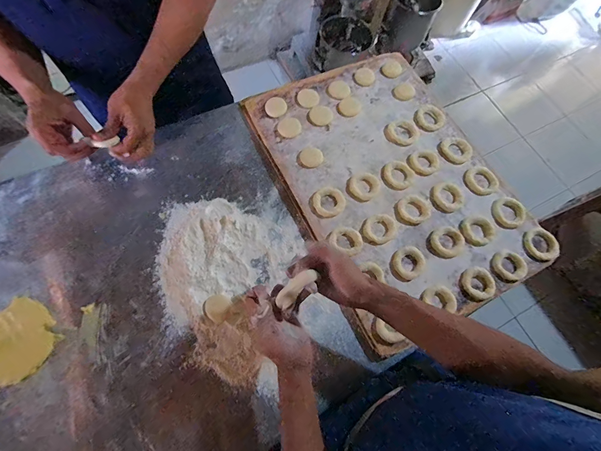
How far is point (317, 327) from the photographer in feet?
1.79

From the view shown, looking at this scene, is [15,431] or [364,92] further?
[364,92]

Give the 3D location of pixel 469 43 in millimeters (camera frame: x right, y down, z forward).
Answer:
(1201, -1297, 2209)

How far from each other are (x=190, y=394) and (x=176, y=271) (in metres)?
0.20

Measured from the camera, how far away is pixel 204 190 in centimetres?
62.6

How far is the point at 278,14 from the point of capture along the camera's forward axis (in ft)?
5.60

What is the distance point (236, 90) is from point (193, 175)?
1.46m

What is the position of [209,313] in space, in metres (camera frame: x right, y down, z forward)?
(-0.156, 0.150, 0.531)

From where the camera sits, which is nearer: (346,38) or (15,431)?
(15,431)

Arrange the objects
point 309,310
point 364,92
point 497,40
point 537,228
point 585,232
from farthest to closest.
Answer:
point 497,40 → point 585,232 → point 364,92 → point 537,228 → point 309,310

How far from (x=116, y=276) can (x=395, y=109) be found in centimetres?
66.4

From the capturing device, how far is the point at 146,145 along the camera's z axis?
0.57m

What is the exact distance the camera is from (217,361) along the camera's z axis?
516 millimetres

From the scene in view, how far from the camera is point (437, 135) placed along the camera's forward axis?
0.68 meters

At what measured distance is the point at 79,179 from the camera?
0.60 metres

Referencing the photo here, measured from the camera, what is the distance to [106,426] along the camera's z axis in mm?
474

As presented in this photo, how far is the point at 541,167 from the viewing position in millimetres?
1936

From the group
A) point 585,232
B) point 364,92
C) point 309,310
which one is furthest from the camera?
point 585,232

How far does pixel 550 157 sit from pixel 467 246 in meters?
1.85

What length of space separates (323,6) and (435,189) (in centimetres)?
141.4

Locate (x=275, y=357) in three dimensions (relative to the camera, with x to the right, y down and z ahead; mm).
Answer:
(-33, 172, 405)

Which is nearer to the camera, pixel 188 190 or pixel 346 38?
pixel 188 190

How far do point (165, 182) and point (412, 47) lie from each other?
5.819 feet
